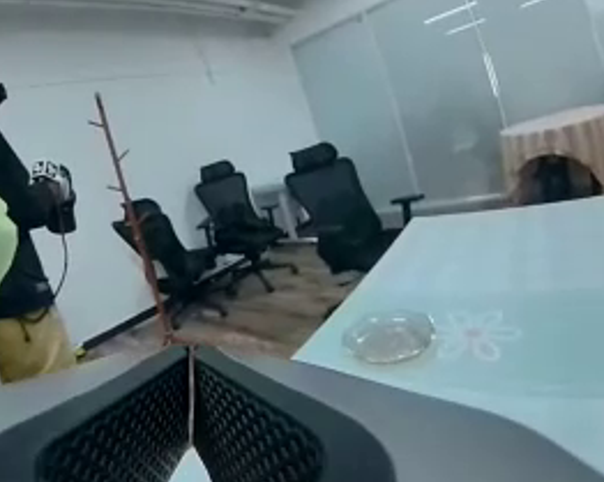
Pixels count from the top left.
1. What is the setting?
It is an indoor office-like room with white walls and a wood-look floor.
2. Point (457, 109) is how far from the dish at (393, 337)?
My estimate is 3.49m.
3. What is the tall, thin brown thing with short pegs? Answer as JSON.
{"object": "coat stand"}
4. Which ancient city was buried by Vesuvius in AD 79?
Pompeii was buried when Vesuvius erupted in AD 79.
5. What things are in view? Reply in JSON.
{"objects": ["black office chairs", "clear glass dish", "pale table", "brown coat stand", "partly visible person", "frosted glass panels", "round-topped table with a striped covering", "dark gripper jaws"]}
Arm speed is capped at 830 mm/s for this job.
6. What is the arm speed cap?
830 mm/s
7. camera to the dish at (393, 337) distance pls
Estimated at 0.64m.
